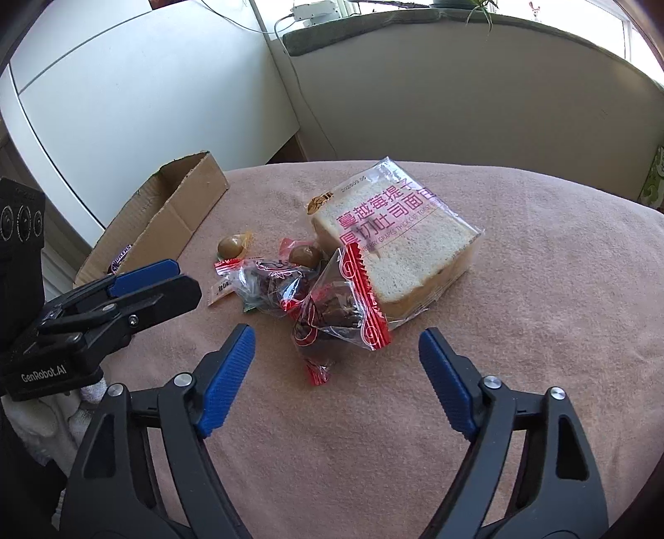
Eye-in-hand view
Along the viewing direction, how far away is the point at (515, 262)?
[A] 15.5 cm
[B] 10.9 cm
A
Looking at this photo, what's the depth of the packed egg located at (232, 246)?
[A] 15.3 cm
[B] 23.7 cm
B
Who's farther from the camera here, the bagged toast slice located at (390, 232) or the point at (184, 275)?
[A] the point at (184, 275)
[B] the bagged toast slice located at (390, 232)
B
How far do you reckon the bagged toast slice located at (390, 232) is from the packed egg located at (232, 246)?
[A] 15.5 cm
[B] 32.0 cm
A
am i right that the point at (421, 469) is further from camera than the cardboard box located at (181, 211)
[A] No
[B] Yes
A
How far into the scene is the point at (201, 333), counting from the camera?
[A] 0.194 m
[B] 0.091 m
A
